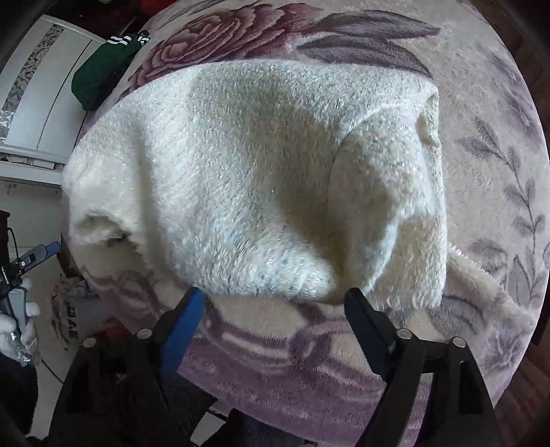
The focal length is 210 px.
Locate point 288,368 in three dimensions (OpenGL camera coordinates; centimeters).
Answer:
(1.7, -15.1, -20.6)

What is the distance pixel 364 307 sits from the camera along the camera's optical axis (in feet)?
0.290

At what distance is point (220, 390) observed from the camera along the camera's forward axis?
8.81 inches

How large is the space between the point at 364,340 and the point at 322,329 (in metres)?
0.130

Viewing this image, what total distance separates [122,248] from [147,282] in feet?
0.310

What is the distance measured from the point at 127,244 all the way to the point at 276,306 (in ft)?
0.906

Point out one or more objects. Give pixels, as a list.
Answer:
- white sweater (247,179)

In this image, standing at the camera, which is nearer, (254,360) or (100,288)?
(254,360)

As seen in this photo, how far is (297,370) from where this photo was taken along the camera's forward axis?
20.3 centimetres

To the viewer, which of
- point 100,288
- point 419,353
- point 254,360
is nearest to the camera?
point 419,353

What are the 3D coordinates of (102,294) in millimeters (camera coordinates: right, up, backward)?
(-356, -123, -325)

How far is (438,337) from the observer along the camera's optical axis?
0.499ft

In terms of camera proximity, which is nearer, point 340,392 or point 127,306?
point 340,392

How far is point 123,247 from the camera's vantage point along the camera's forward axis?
12.09 inches

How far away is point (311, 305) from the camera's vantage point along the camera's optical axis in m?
0.205

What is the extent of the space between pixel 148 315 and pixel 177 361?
0.268 metres

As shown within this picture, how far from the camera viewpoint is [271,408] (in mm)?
202

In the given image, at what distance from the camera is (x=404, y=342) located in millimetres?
61
